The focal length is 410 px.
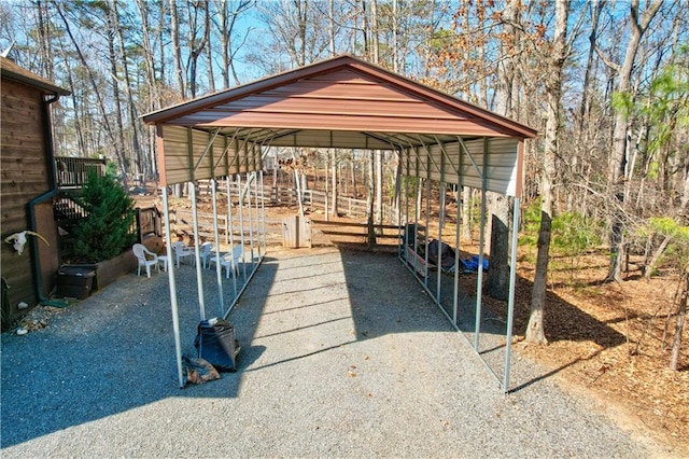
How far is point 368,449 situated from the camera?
386cm

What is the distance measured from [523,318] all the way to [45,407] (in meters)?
7.46

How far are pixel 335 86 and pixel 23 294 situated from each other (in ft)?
21.7

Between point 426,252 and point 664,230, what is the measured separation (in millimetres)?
4544

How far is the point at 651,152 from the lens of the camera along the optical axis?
18.9ft

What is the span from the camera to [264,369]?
5367 mm

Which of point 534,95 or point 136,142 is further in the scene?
point 136,142

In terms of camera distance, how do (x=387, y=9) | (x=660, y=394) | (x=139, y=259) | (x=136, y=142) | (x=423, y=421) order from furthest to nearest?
(x=136, y=142) > (x=387, y=9) > (x=139, y=259) > (x=660, y=394) > (x=423, y=421)

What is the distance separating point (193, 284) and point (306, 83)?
6.18m

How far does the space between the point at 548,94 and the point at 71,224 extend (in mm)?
9616

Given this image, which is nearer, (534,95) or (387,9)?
(534,95)

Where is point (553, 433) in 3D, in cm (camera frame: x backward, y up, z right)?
(-414, -206, 212)

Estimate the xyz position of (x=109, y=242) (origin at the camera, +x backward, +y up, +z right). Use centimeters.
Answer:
(-899, -30, -516)

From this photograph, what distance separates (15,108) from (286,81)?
5.69 meters

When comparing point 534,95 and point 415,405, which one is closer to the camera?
point 415,405

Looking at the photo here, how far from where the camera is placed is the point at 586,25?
17.7m

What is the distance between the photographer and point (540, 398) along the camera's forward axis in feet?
15.7

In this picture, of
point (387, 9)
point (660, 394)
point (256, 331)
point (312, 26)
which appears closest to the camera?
point (660, 394)

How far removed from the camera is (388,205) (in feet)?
70.4

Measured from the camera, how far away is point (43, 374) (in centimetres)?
525

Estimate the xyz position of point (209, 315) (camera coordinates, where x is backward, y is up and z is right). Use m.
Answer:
(-7.23, -1.51, -2.39)

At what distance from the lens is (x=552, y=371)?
18.0 ft

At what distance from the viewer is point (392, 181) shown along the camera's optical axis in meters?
21.2
